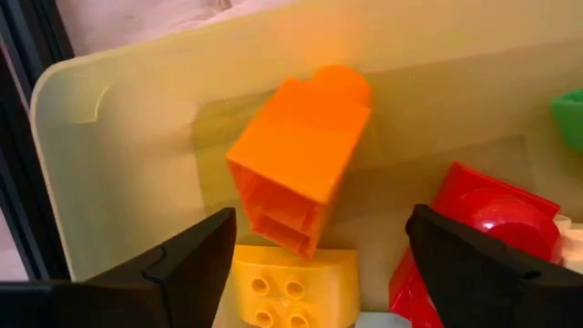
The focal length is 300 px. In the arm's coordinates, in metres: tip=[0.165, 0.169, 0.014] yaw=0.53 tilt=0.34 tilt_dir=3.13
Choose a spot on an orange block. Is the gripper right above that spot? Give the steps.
Orange block: at (288, 156)
Spot straight below the gripper: (321, 218)
Error right in the image ~ -0.005 m
Error up in the image ~ 0.026 m
Image right, in the arm's axes = (cos(yaw), sin(yaw)) = (cos(0.53), sin(0.53)) = (0.863, 0.506)
Image up, in the arm's axes = (-sin(yaw), cos(yaw)) = (-0.506, 0.863)
Move = error right * image right + error up * image up = -0.005 * (0.863, 0.506) + 0.026 * (-0.506, 0.863) = (-0.017, 0.020) m
New position = tip + move = (0.165, 0.169) + (-0.017, 0.020) = (0.148, 0.189) m
Length of the move = sqrt((-0.017)**2 + 0.020**2) = 0.026 m
Lined up (within 0.02 m)? 0.026 >= 0.02, so no
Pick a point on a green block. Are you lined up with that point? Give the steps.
Green block: at (567, 104)
Spot straight below the gripper: (321, 218)
Error right in the image ~ 0.081 m
Error up in the image ~ 0.042 m
Image right, in the arm's axes = (cos(yaw), sin(yaw)) = (cos(0.53), sin(0.53)) = (0.863, 0.506)
Image up, in the arm's axes = (-sin(yaw), cos(yaw)) = (-0.506, 0.863)
Move = error right * image right + error up * image up = 0.081 * (0.863, 0.506) + 0.042 * (-0.506, 0.863) = (0.049, 0.077) m
New position = tip + move = (0.165, 0.169) + (0.049, 0.077) = (0.214, 0.246) m
Length of the move = sqrt(0.049**2 + 0.077**2) = 0.091 m
Lined up (within 0.02 m)? 0.091 >= 0.02, so no
